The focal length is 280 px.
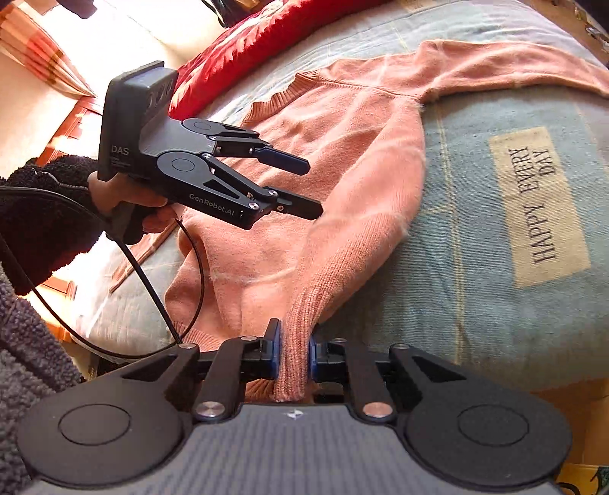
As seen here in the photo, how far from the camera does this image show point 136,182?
0.205m

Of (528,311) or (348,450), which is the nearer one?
(348,450)

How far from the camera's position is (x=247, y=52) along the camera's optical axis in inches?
25.39

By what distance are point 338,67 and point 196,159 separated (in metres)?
0.369

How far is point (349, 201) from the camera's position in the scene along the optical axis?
0.213 metres

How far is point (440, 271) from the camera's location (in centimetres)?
22.5

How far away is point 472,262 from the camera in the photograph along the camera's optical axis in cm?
21.1

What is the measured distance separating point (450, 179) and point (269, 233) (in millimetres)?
216

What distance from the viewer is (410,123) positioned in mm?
269

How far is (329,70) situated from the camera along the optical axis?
17.06 inches

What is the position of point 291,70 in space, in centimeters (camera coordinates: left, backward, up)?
(1.0, -55.3, 44.8)

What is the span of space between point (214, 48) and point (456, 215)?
1046 millimetres

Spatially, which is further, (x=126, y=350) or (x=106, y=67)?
(x=106, y=67)

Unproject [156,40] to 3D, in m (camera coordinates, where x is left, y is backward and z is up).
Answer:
(1.347, -1.857, 2.143)

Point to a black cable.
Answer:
(152, 293)

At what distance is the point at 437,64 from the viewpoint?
11.32 inches

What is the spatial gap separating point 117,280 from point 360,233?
2.479ft

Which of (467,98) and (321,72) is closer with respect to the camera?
(467,98)
